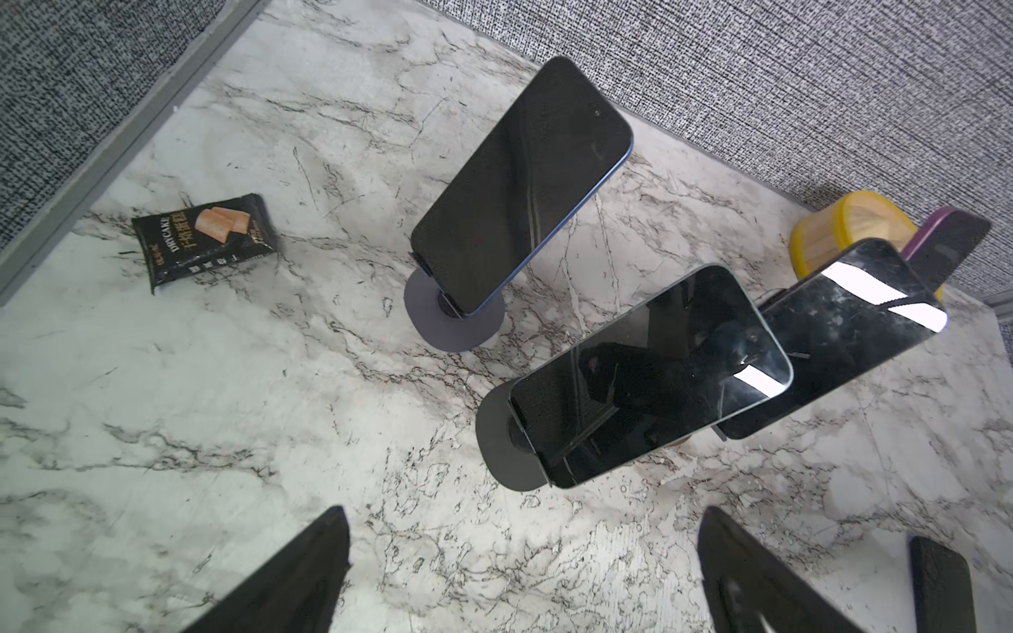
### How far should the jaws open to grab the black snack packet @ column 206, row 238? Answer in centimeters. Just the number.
4.3

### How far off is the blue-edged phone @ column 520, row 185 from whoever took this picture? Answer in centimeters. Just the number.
21.3

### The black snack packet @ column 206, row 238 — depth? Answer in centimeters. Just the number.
24.1

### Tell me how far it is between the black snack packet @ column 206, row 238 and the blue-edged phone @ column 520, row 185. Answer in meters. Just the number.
0.217

